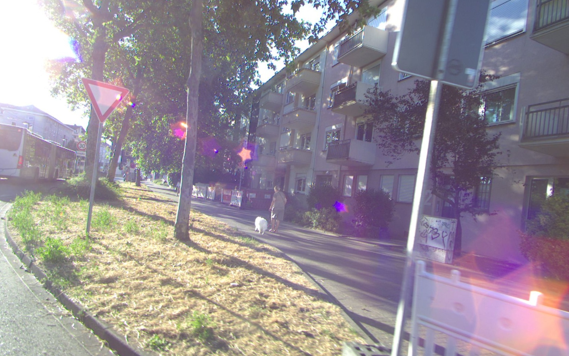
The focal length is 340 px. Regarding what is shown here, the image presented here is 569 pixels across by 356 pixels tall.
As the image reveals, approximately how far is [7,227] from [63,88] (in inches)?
675

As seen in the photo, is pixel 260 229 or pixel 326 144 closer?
pixel 260 229

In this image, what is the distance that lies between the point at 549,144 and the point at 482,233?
3941mm

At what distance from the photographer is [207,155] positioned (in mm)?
32240

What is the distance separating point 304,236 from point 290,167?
1674 cm

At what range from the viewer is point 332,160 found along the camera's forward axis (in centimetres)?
1855

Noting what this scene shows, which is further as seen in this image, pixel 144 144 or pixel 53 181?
pixel 144 144

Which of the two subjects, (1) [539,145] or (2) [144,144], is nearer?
(1) [539,145]

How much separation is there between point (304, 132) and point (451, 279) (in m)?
19.9

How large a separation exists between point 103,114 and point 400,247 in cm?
909

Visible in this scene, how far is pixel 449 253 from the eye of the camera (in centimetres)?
870

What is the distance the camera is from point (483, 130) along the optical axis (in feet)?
32.7

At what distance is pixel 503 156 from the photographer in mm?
11026

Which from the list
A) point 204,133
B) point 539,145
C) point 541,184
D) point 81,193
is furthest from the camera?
point 204,133

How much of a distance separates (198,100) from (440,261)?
691cm

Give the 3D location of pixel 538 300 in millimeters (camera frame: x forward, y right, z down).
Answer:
(6204, 4570, 2123)

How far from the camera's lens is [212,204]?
76.7ft

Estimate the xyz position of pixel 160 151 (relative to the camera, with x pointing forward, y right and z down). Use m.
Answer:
(33.26, -12.20, -2.49)

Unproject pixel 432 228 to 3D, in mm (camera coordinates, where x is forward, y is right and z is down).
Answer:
(9077, 3898, 1280)

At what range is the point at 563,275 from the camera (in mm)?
7049

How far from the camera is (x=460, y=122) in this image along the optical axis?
7948mm

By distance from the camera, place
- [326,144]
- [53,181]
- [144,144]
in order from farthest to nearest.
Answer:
[144,144] > [53,181] > [326,144]

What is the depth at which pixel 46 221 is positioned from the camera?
8.04m
